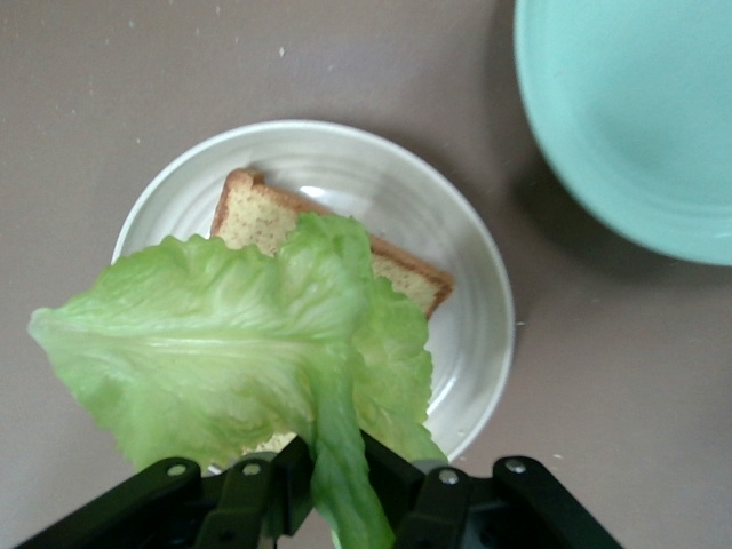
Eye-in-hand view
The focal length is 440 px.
quick check: the leaf at (217, 343) or point (667, 69) closer to cam?
the leaf at (217, 343)

How far apart are the slice at (257, 212) and the leaf at (217, 343) in real space, point to point (inches)?
3.6 inches

What distance is there between point (299, 359) and point (667, 69) (inches)?
7.7 inches

Let me know the depth of the slice at (257, 212). Give it in inches.
8.3 inches

What's the depth of point (77, 228) in this frame (inches)?
9.8 inches

Measure how far point (77, 228) and point (13, 341) are from each other. Give it in inches.
3.7 inches

